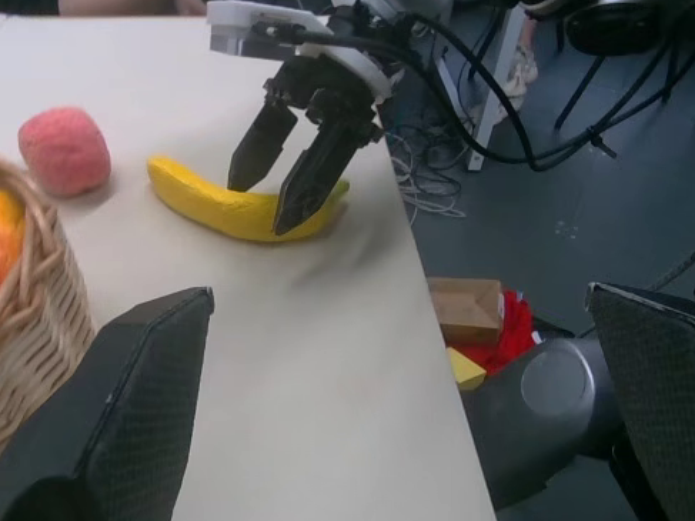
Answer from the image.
distance from the surface at (430, 0) to the surface at (364, 311) is roughly 19.1 centimetres
From the lens, the surface at (364, 311) is about 34.6 centimetres away.
Measured from the camera, the closer of the surface at (12, 229) and the surface at (246, 247) is the surface at (12, 229).
Relative to the camera, the surface at (430, 0) sits at a depth of 33.5 centimetres.
Seen from the camera, the surface at (261, 261) lies at a depth of 36.9 centimetres.
The actual distance between the surface at (261, 261) and the surface at (246, 247) is close to 1.7 centimetres.
The photo places the surface at (393, 407) at a depth of 30.1 centimetres.
